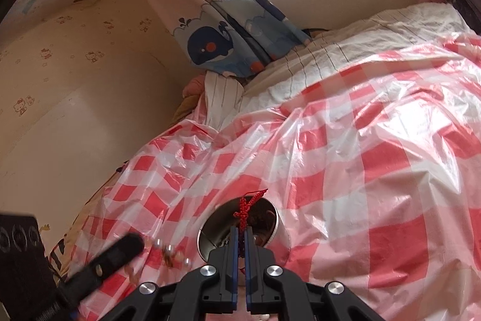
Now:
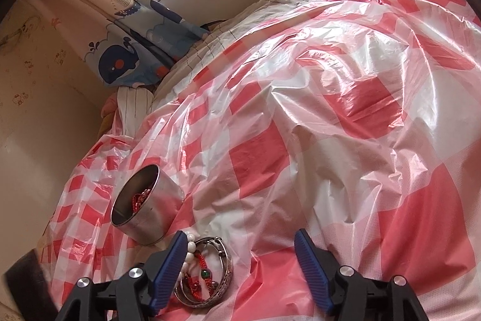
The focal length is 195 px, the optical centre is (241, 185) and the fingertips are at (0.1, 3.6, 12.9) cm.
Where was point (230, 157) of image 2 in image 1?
[369, 238]
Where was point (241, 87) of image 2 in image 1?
[377, 139]
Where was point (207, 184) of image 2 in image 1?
[333, 254]
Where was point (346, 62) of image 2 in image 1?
out of view
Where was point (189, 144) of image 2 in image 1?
[301, 177]
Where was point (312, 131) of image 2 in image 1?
[460, 258]
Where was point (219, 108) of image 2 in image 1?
[346, 151]
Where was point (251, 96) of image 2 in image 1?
[396, 166]
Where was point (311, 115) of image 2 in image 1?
[458, 234]
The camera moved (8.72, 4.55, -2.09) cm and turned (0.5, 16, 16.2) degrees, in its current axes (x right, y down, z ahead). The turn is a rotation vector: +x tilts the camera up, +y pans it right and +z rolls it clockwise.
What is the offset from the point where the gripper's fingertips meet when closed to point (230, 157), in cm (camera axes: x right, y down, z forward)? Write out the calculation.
Same point in image 1: (369, 238)
Lens distortion: too large to triangulate
Estimated depth ≈ 18.8 cm
Right of the camera = (x − centre x) × depth ÷ focal length = (230 − 241) × 18.8 ÷ 195 = -1.1 cm
Down from the camera = (y − centre y) × depth ÷ focal length = (157 − 185) × 18.8 ÷ 195 = -2.7 cm
Offset = (right, down, depth) − fingertips = (-1.1, -2.7, 18.8) − (0.1, 3.6, 12.9) = (-1.2, -6.3, 5.9) cm
Would closing now pinch that exact spot? no
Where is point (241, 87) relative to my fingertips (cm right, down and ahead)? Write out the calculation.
Same point in image 1: (377, 139)
Lens distortion: too large to triangulate
Estimated depth ≈ 25.7 cm
Right of the camera ≈ 0.0 cm
Down from the camera ≈ -14.1 cm
Offset = (right, down, depth) − fingertips = (0.0, -14.1, 25.7) − (0.1, 3.6, 12.9) = (-0.1, -17.7, 12.8) cm
Would closing now pinch that exact spot? no
